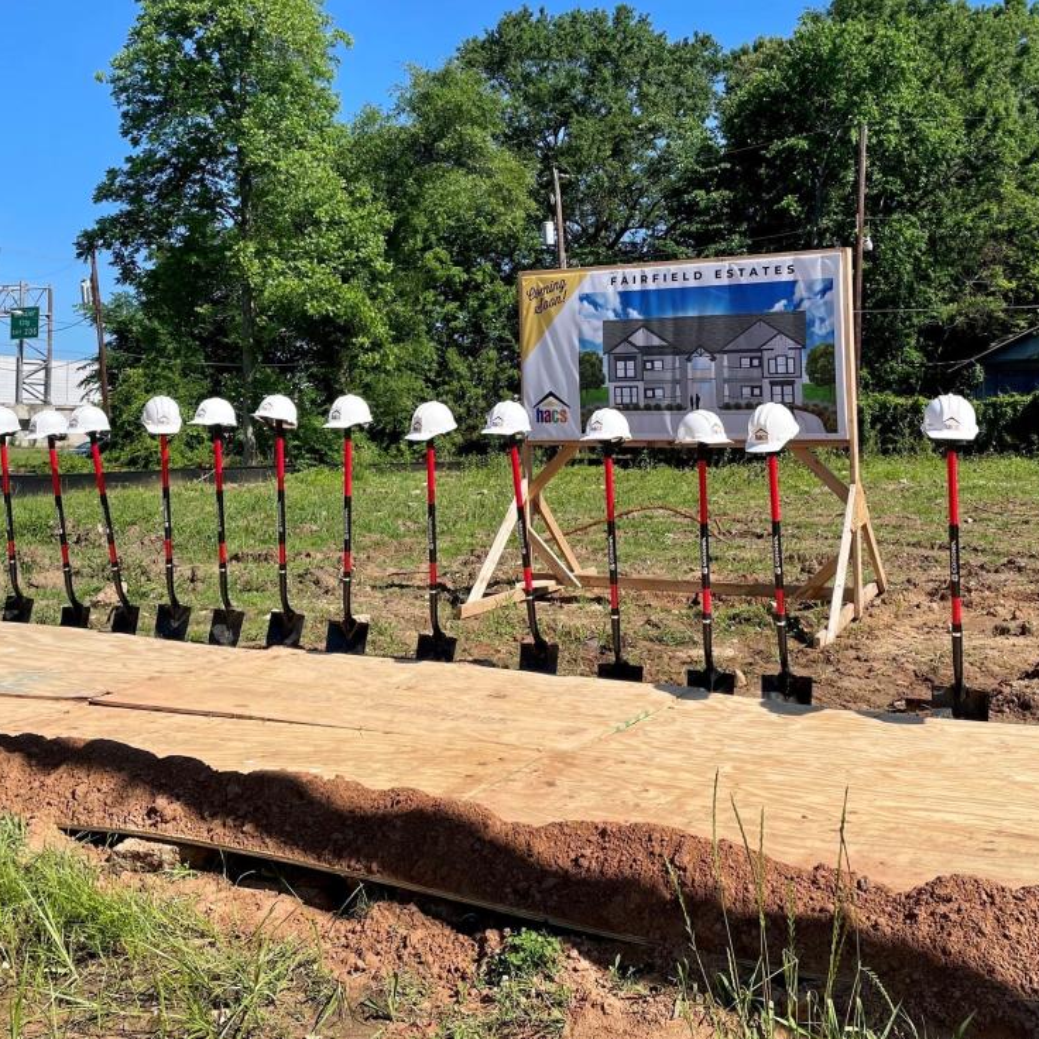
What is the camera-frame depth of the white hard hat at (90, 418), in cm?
860.2
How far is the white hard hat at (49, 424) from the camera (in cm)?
903.9
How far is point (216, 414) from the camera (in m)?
8.281
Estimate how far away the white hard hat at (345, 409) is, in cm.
808.6
